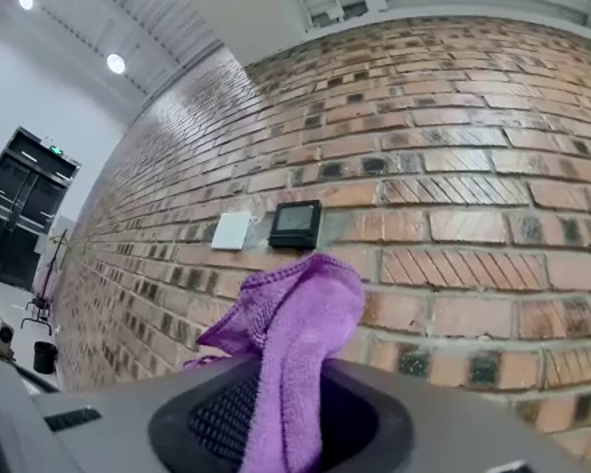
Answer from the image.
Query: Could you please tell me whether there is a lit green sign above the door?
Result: Yes, there is a lit green sign above the dark door on the left.
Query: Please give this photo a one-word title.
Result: Indoors
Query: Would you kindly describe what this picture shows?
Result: A purple cloth hangs in front of a tall brick wall with a white square plate and a black device mounted on it, with a dark door in the background on the left.
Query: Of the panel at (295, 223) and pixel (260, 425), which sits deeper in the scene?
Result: the panel at (295, 223)
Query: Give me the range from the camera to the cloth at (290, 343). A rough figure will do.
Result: 89 mm
